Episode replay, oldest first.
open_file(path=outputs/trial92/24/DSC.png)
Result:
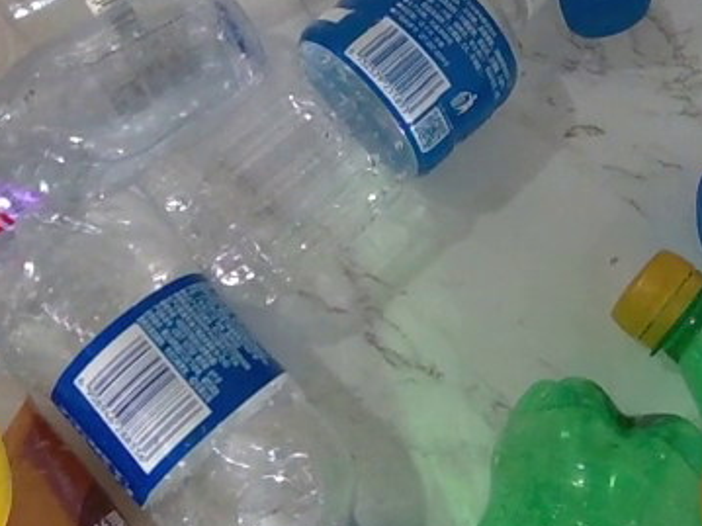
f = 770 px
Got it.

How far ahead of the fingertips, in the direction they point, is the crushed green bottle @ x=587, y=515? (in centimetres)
7
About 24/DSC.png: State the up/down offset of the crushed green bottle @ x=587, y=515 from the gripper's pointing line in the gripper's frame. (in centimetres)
down 9
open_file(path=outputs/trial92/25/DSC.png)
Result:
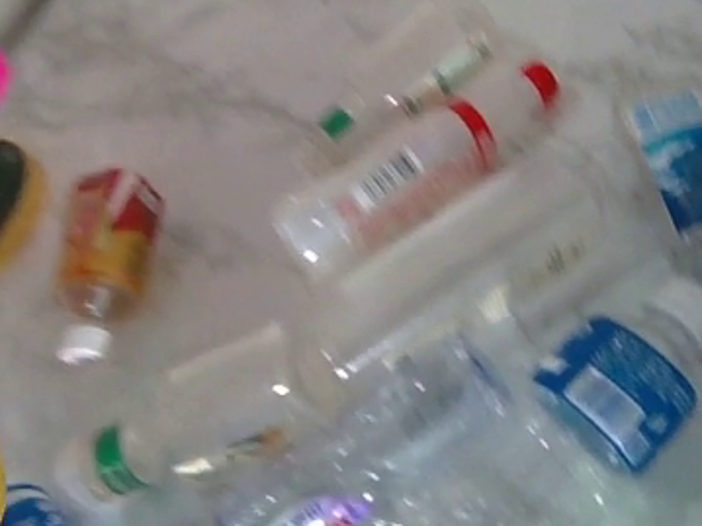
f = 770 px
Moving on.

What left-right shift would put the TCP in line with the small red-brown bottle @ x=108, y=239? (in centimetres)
left 17
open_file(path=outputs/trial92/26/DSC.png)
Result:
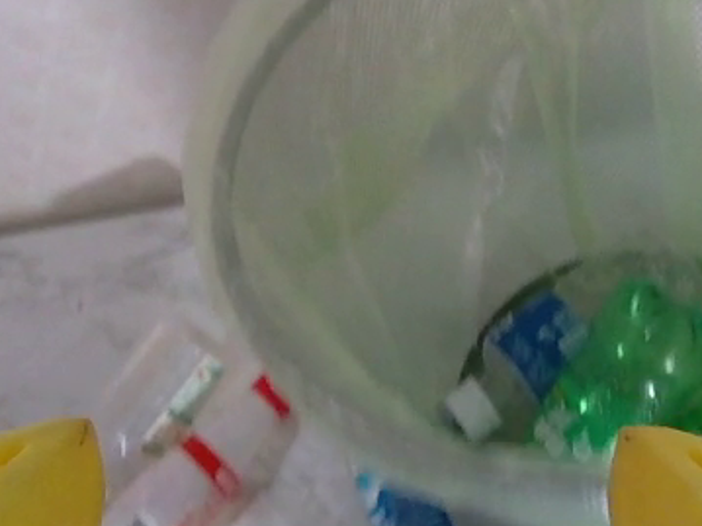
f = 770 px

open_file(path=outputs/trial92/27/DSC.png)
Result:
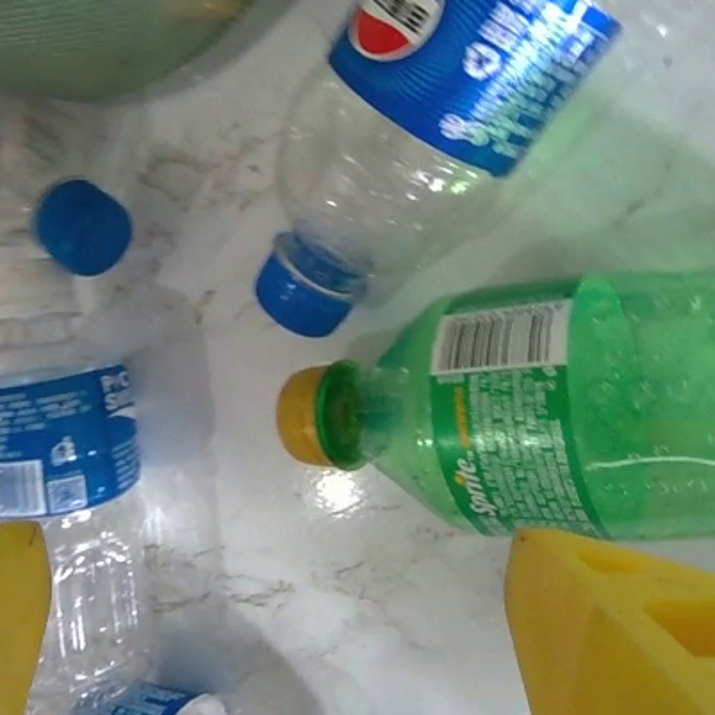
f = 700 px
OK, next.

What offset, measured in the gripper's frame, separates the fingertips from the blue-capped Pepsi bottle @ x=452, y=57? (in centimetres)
right 4; up 5; forward 9
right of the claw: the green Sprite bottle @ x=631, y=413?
Yes
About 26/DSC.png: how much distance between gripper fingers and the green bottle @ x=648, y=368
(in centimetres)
33
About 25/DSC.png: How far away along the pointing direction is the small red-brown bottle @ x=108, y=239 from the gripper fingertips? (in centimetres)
37
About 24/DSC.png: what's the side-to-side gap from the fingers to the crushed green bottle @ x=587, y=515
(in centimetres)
right 6
